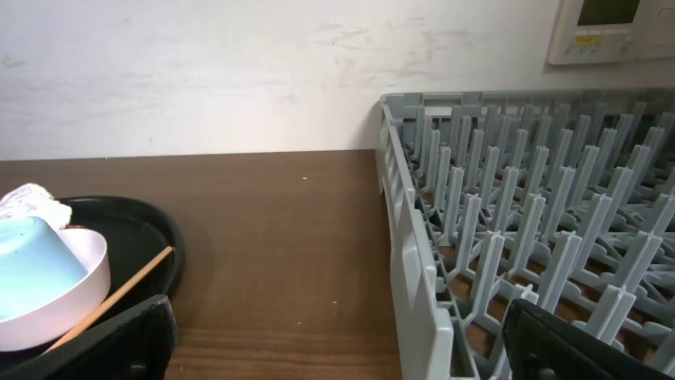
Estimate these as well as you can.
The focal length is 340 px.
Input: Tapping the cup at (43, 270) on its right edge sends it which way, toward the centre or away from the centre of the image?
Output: Away from the centre.
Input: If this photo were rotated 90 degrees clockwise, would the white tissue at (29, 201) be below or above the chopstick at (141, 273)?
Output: Above.
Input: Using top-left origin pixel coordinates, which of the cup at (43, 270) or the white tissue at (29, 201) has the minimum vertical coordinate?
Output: The white tissue.
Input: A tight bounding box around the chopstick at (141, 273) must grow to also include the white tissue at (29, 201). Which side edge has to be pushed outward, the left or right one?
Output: Left.
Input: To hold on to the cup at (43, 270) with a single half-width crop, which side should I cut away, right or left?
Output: Right.
